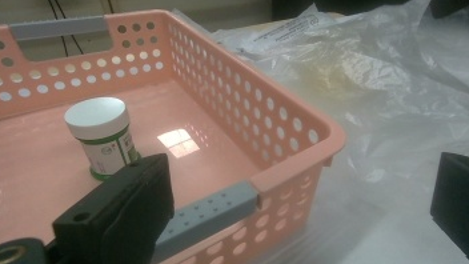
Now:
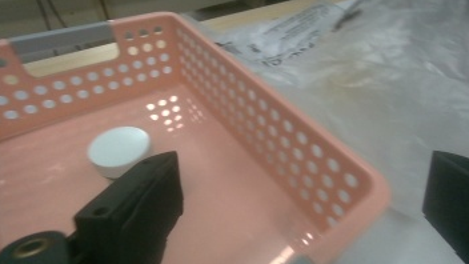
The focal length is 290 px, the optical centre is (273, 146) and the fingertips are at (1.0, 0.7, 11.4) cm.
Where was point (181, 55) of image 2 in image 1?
[173, 51]
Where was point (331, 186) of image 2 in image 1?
[297, 147]
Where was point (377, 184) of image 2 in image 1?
[333, 131]
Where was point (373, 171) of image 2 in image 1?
[331, 121]
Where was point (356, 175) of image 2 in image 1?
[317, 129]
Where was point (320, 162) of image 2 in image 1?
[287, 124]
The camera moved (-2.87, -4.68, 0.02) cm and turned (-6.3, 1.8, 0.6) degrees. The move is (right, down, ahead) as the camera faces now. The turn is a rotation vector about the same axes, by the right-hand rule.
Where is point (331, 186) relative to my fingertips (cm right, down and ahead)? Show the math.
Match in image 1: (297, 147)
Lens distortion: small
Corrected for the turn = (297, 147) rotated by (6.3, -1.8, -0.6) degrees = (288, 115)
Parallax in y = 115 − 186 = -71 px
Pixels from centre = 115 − 146 = -31 px
Depth = (focal length × move down − pixels from centre × move ahead) ÷ parallax = (290 × (-4.68) − (-31) × 0.02) ÷ (-71) = (-1357.2 − (-0.62)) ÷ (-71) = -1356.58 ÷ (-71) = 19.1 cm
Right of the camera = (x − centre x) × depth ÷ focal length = (331 − 273) × 19.1 ÷ 290 = 3.8 cm
Down from the camera = (y − centre y) × depth ÷ focal length = (186 − 146) × 19.1 ÷ 290 = 2.6 cm
Offset = (right, down, depth) − fingertips = (3.8, 2.6, 19.1) − (1.0, 0.7, 11.4) = (2.8, 1.9, 7.7) cm
Is that point where the fingertips would close? no
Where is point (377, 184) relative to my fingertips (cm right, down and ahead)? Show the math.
Match in image 1: (333, 131)
Lens distortion: small
Corrected for the turn = (333, 131) rotated by (6.3, -1.8, -0.6) degrees = (324, 98)
Parallax in y = 98 − 184 = -86 px
Pixels from centre = 98 − 146 = -48 px
Depth = (focal length × move down − pixels from centre × move ahead) ÷ parallax = (290 × (-4.68) − (-48) × 0.02) ÷ (-86) = (-1357.2 − (-0.96)) ÷ (-86) = -1356.24 ÷ (-86) = 15.8 cm
Right of the camera = (x − centre x) × depth ÷ focal length = (377 − 273) × 15.8 ÷ 290 = 5.7 cm
Down from the camera = (y − centre y) × depth ÷ focal length = (184 − 146) × 15.8 ÷ 290 = 2.1 cm
Offset = (right, down, depth) − fingertips = (5.7, 2.1, 15.8) − (1.0, 0.7, 11.4) = (4.7, 1.4, 4.4) cm
Is that point where the fingertips would close? no
